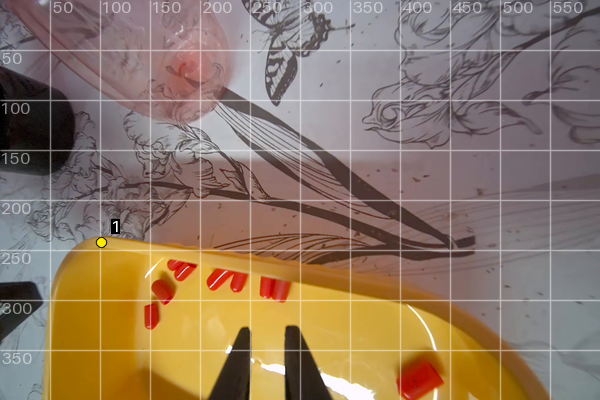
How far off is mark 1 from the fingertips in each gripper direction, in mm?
98 left / 9 up / 51 forward
